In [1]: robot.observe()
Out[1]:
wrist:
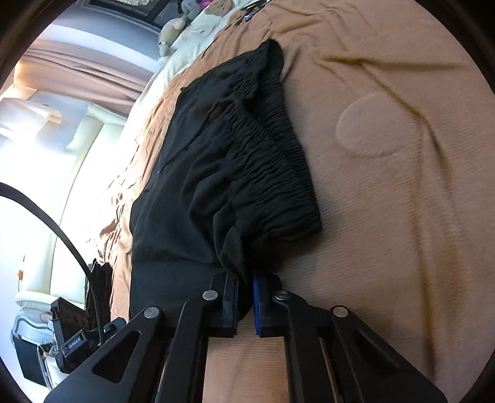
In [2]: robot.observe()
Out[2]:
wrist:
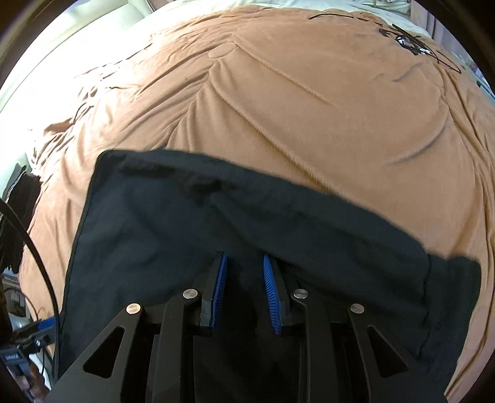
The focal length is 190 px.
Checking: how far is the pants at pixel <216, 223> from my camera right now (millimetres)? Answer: 143 mm
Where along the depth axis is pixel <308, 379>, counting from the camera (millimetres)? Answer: 42 mm
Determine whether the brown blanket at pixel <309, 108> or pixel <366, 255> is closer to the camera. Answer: pixel <366, 255>
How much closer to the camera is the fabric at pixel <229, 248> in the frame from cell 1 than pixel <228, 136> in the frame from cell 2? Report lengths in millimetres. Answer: 59 mm
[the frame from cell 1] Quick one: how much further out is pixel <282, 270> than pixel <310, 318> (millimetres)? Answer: 45 mm
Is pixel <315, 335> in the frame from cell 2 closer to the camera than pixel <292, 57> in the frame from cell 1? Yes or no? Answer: yes
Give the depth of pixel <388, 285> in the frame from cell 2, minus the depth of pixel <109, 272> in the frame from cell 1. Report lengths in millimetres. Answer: -409 mm
